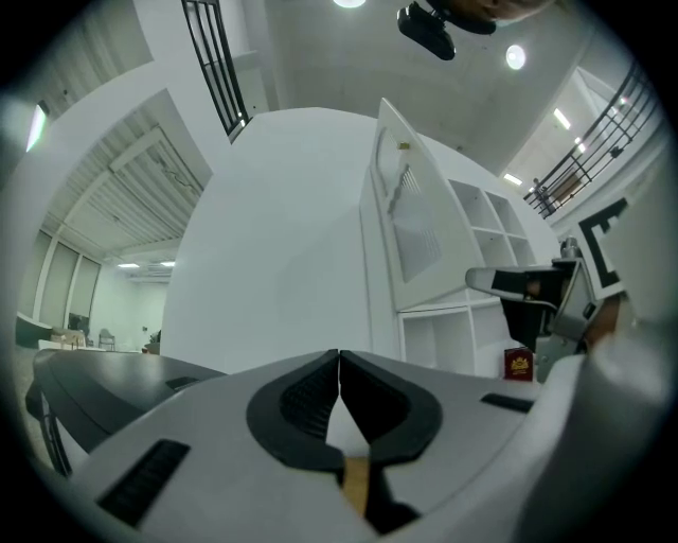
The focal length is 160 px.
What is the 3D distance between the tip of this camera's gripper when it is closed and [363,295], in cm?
62.0

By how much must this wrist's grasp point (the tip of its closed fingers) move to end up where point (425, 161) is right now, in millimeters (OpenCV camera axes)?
(157, -259, 137)

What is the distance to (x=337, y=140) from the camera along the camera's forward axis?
3.883 ft

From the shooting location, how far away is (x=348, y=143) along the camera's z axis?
1.169 meters

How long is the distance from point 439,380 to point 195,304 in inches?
38.99

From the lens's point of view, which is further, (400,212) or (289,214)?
(289,214)

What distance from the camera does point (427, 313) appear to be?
0.449 metres

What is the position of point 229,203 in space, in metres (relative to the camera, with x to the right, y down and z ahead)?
(-0.714, -0.441, 0.890)

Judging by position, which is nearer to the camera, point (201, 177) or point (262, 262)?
point (262, 262)

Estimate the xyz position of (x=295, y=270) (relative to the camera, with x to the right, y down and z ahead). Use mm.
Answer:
(-204, 4, 742)

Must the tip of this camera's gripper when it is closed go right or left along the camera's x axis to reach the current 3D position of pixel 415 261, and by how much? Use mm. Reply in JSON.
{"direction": "right", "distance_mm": 166}

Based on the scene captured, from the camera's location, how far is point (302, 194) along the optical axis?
36.11 inches

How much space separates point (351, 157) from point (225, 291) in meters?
1.241

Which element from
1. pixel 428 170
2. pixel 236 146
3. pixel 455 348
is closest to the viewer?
pixel 428 170

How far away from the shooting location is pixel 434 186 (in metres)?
0.233

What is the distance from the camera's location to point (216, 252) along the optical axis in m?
0.760

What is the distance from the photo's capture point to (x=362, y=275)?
0.751 m

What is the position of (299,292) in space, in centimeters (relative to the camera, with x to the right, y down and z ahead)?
(-17.5, 10.0, 70.7)

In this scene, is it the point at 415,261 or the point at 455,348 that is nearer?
the point at 415,261

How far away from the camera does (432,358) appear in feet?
1.991

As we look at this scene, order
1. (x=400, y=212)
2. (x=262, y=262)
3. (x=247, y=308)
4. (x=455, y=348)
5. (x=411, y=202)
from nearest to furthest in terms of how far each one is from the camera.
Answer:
(x=411, y=202) < (x=400, y=212) < (x=455, y=348) < (x=247, y=308) < (x=262, y=262)

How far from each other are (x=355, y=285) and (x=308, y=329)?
0.283m

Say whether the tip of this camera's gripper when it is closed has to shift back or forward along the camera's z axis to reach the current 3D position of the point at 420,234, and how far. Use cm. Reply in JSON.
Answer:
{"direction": "forward", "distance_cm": 20.4}

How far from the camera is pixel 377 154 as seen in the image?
55.6 centimetres

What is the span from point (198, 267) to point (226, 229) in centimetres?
26.9

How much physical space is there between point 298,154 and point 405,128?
3.574ft

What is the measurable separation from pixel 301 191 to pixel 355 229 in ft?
1.417
